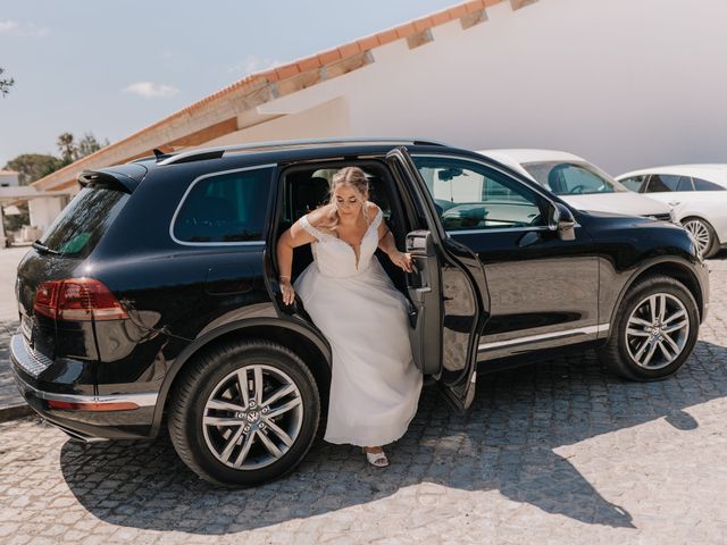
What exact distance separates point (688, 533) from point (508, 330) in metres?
1.59

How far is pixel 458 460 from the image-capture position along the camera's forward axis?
4.11 metres

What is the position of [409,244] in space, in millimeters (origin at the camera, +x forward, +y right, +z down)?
(3961, 242, -147)

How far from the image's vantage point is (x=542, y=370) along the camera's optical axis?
562 cm

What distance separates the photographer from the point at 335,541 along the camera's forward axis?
333 cm

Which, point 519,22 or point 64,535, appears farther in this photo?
point 519,22

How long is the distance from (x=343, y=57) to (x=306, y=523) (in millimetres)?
9684

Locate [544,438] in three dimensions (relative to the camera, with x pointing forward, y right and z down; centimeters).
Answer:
(434, 105, 96)

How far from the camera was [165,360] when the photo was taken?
354cm

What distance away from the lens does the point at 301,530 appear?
3.44m

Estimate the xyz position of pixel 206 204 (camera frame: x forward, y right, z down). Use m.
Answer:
(3.81, -0.80, -0.34)

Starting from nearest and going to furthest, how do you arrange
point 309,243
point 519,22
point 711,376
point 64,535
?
point 64,535, point 309,243, point 711,376, point 519,22

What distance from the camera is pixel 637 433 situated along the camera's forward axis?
4.35 m

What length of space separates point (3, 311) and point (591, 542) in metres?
8.62

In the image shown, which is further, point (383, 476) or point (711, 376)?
point (711, 376)

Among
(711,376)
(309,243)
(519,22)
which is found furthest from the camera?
(519,22)

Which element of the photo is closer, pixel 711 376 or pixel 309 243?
pixel 309 243

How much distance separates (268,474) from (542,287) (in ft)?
6.50

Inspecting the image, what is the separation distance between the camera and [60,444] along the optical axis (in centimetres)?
470

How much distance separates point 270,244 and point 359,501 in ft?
4.48

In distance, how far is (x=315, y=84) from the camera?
39.3 ft

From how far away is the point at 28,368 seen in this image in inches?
147

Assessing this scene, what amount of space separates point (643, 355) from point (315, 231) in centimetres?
259
